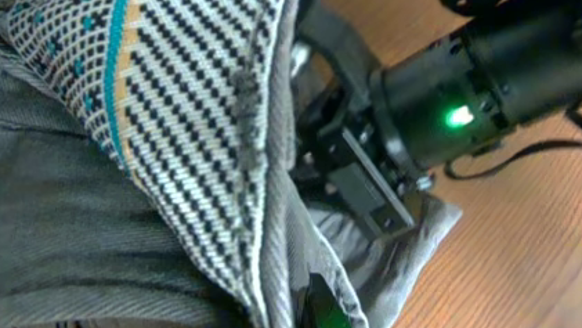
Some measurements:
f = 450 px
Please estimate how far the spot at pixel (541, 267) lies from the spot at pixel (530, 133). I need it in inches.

4.7 in.

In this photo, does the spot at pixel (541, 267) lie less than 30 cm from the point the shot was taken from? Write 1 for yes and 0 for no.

0

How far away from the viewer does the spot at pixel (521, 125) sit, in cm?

20.0 cm.

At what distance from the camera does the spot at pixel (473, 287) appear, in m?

0.344 m.

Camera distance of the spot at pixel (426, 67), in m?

0.203 m.

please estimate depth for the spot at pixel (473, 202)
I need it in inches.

14.4 in.

